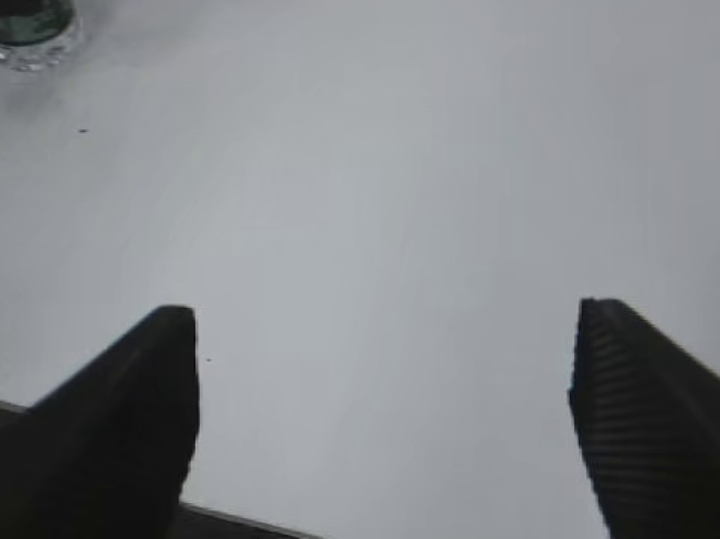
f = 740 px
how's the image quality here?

a bit soft and grainy

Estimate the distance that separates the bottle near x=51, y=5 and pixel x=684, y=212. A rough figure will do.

approximately 410 mm

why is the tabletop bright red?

it isn't, it's white or pale grey

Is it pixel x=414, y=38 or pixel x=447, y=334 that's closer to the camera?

pixel x=447, y=334

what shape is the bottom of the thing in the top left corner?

its bottom edge looks rounded.

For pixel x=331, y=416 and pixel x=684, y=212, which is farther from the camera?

pixel x=684, y=212

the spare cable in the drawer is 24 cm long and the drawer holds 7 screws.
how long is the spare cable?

24 cm

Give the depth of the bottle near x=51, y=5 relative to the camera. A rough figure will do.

approximately 428 mm

